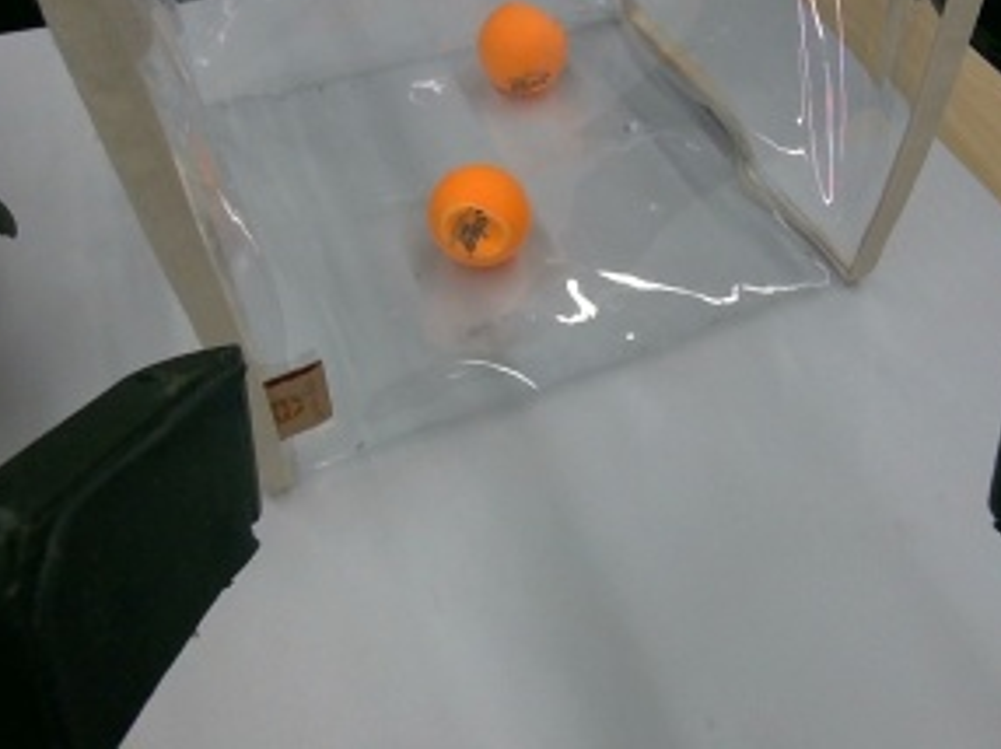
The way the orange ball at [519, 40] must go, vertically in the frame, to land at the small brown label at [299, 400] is down.
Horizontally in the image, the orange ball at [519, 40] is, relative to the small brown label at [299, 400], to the right.
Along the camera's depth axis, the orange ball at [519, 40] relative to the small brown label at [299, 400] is farther.
